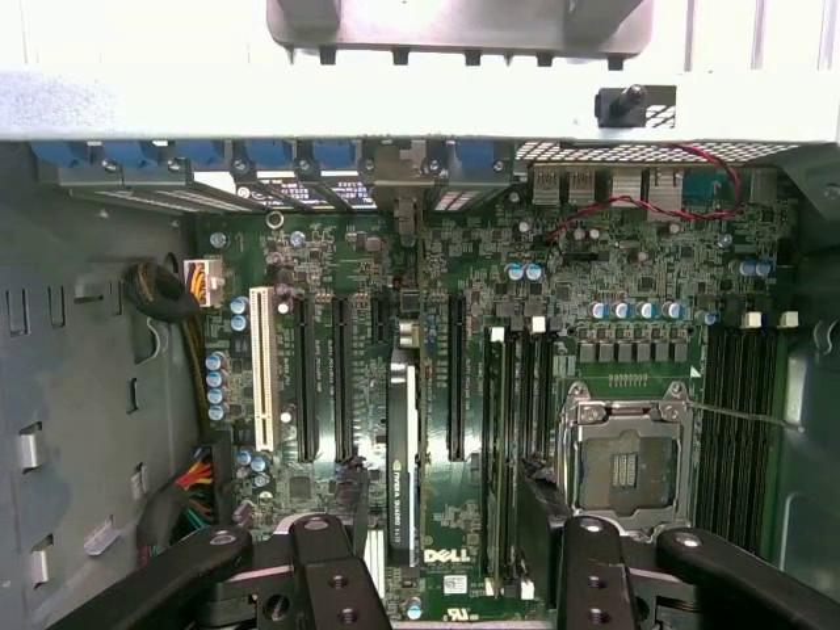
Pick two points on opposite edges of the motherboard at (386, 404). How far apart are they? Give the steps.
Physical size ≈ 27.1 cm
Opposite edges: (210, 410), (705, 395)
Size in pixels = √((705 − 210)² + (410 − 395)²) = 495 px
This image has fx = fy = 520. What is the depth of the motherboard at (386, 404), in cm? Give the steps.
Depth = focal length × physical size ÷ size in pixels = 520 × 27.1 ÷ 495 = 28.5 cm
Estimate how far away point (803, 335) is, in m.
0.276
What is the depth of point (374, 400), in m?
0.283
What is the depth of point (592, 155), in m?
0.221
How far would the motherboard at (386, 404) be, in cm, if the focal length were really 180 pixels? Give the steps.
Depth = focal length × physical size ÷ size in pixels = 180 × 27.1 ÷ 495 = 9.9 cm
